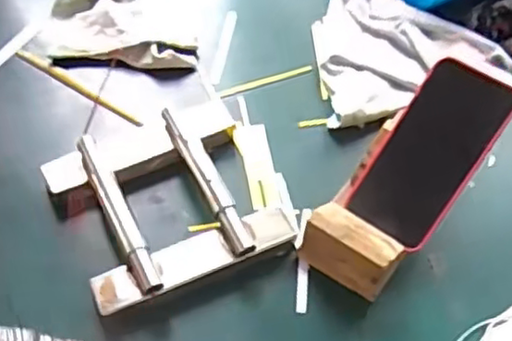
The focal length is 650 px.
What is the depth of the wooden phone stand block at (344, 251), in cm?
58.7
